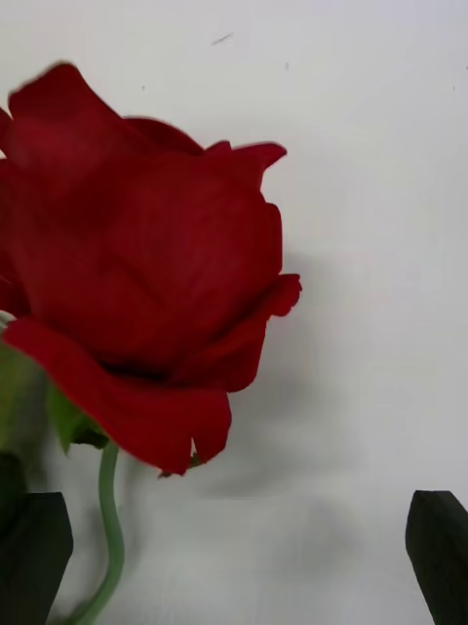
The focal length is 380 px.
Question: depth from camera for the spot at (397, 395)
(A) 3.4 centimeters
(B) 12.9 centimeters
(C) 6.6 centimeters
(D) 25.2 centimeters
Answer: B

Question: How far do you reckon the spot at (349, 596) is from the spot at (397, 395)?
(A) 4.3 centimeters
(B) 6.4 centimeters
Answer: B

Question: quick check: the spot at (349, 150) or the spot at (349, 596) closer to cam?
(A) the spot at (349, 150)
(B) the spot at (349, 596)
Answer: B

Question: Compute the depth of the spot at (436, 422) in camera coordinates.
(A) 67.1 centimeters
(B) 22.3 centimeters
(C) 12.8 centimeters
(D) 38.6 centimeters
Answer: C

